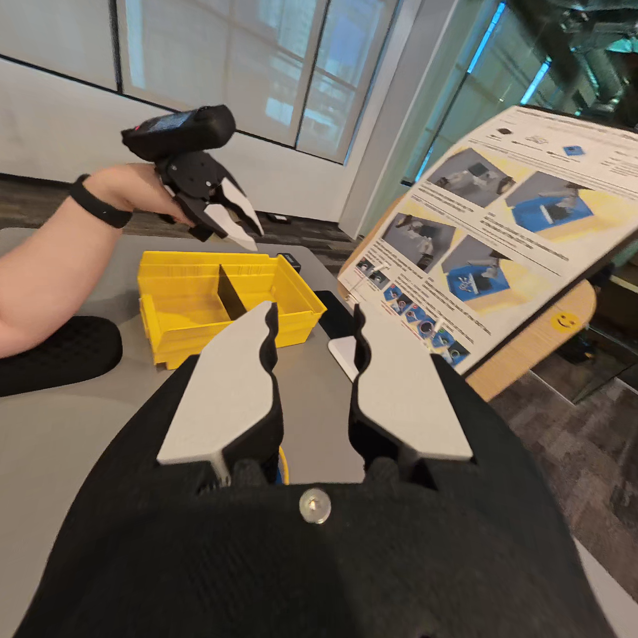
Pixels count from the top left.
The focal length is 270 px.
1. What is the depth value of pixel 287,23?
It's roughly 2.27 metres from the lens.
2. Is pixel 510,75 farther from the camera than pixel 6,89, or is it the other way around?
Pixel 510,75 is farther.
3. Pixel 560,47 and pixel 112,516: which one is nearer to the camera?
Pixel 112,516, I think.
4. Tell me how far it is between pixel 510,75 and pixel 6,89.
I get 5.48 metres.
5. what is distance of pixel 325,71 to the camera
Roughly 2.63 metres.
